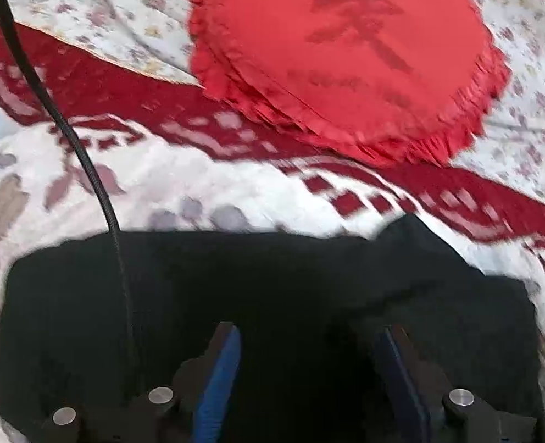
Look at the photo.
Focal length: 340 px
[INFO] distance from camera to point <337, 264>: 20 centimeters
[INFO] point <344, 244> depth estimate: 22 centimeters
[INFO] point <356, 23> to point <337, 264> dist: 27 centimeters
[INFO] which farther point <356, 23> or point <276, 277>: point <356, 23>
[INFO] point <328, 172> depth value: 30 centimeters
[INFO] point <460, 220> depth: 30 centimeters
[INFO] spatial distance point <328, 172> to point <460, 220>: 14 centimeters
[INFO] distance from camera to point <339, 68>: 32 centimeters
